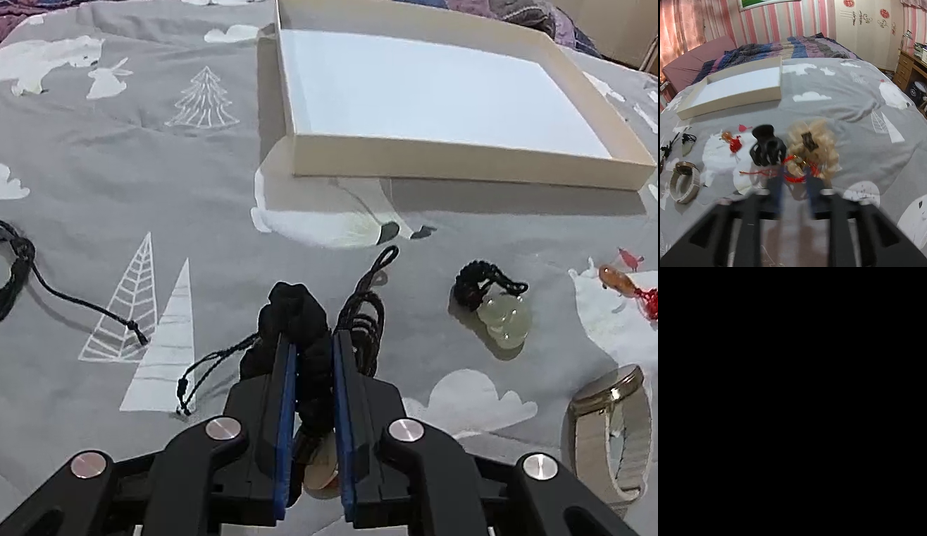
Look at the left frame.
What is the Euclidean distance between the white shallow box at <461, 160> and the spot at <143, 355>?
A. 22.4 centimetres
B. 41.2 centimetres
A

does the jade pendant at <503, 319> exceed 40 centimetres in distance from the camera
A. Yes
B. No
B

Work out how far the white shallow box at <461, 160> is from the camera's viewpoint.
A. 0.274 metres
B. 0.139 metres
A

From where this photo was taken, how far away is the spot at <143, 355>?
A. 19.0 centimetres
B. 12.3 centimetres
A

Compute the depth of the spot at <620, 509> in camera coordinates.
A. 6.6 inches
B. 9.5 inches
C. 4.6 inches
A

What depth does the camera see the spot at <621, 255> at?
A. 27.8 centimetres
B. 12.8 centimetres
A

